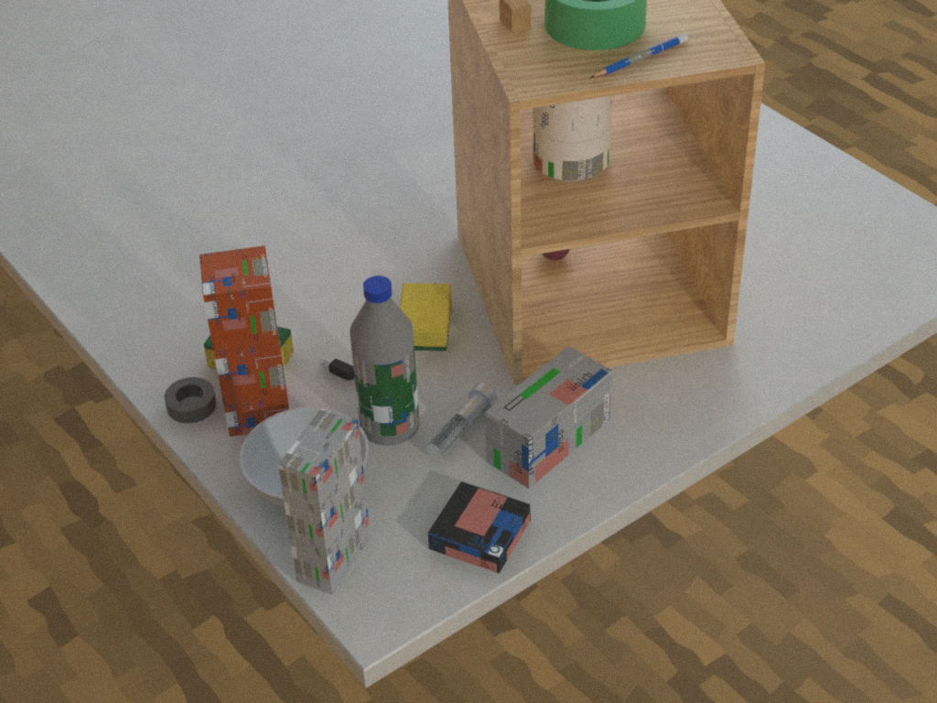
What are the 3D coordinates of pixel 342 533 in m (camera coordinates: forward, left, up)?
(1.563, 0.127, -0.183)

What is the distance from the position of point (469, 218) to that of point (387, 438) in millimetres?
326

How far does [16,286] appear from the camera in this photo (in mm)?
3244

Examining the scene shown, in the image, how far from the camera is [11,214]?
208.3 cm

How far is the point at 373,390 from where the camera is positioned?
66.29 inches

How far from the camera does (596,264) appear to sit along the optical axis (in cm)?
195.1

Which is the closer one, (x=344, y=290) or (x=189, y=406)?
(x=189, y=406)

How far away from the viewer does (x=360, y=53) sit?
2363 mm

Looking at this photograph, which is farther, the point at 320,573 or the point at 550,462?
the point at 550,462

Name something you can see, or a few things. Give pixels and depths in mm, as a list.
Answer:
- sponge (427, 314): 1856 mm

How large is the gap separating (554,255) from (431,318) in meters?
0.193

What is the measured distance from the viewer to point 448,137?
218.8 cm

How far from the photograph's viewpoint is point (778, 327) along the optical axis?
186.7 cm

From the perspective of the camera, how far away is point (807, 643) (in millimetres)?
2505

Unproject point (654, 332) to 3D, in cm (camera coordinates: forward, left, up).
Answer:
(185.1, -22.2, 2.2)

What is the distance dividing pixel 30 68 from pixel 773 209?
114.0 cm

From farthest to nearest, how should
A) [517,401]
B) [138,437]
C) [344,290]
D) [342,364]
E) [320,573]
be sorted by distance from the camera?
[138,437] → [344,290] → [342,364] → [517,401] → [320,573]

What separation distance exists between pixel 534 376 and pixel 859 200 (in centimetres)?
60.8
